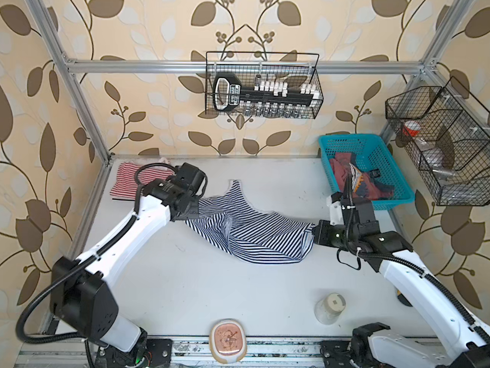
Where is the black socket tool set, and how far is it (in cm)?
(265, 98), 84.8 cm
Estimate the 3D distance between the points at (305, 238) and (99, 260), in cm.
59.7
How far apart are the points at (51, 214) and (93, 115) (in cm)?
42.7
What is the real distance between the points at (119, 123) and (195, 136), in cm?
31.0
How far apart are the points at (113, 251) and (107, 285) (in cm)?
5.5
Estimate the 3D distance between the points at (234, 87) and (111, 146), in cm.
66.9
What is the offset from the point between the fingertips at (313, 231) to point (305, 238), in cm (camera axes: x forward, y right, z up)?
1.1, -2.1, -2.5
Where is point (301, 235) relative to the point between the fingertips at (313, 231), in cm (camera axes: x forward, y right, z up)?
1.8, -3.0, -1.6
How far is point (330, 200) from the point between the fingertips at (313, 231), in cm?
11.6
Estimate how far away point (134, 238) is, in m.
0.488
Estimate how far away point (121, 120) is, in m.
1.120
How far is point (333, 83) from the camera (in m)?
0.995
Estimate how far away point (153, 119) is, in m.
1.111
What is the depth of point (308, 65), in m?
0.917
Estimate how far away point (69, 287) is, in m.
0.469
